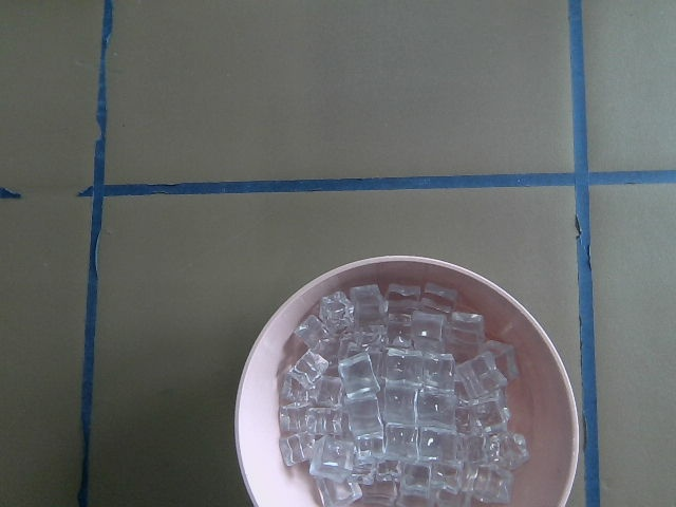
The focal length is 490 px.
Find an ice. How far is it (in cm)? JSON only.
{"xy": [297, 446], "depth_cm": 34.0}
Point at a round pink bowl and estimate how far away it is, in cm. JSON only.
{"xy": [541, 395], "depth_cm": 31.3}
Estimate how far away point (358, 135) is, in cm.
40.7
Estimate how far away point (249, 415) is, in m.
0.313
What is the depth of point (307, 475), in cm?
34.1
